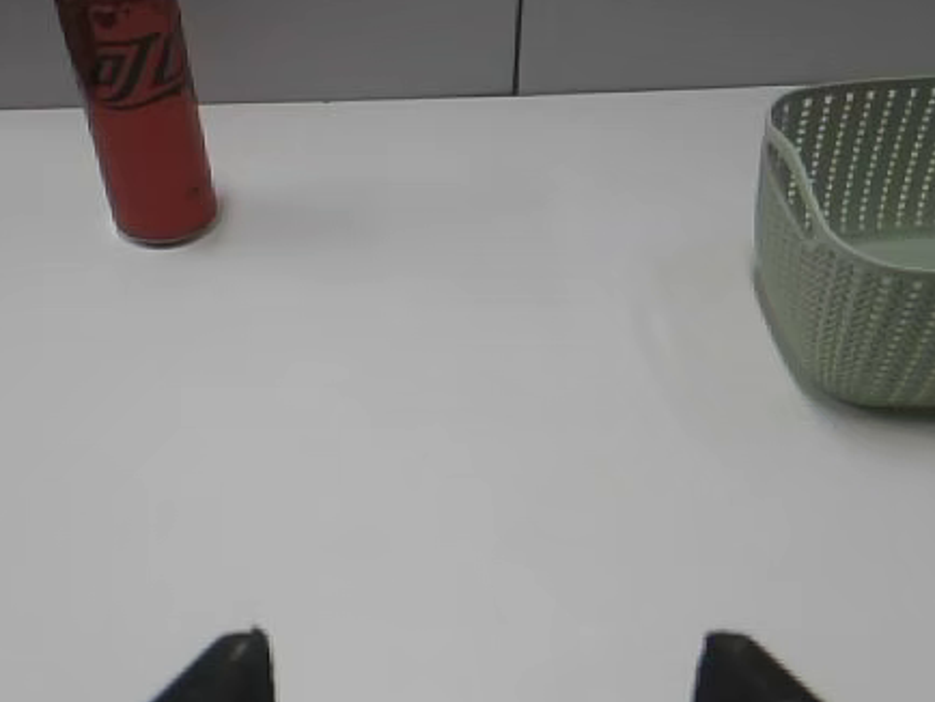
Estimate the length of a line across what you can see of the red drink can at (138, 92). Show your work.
Physical size ≈ 5.1 cm
Opposite edges: (85, 103), (193, 81)
Size in the image = √((193 − 85)² + (103 − 81)²) = 110 px
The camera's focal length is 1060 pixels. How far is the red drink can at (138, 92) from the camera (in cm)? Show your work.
Distance from the camera = focal length × physical size ÷ size in the image = 1060 × 5.1 ÷ 110 = 49.1 cm
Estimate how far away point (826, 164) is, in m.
0.553
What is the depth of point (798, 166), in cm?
45.4
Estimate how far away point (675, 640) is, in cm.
39.0
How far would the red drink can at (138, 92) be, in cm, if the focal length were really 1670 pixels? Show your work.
Distance from the camera = focal length × physical size ÷ size in the image = 1670 × 5.1 ÷ 110 = 77.4 cm
